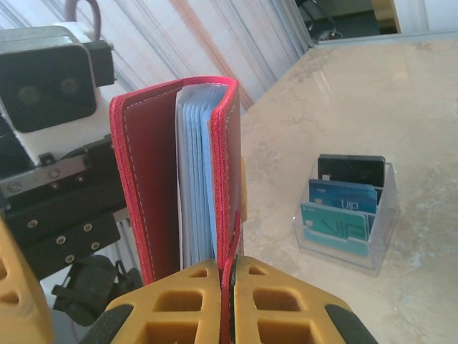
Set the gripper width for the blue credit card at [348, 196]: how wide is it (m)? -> Roughly 0.034 m.
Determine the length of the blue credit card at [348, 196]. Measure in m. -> Roughly 0.086 m.
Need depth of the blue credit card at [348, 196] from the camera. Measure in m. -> Roughly 0.348 m.
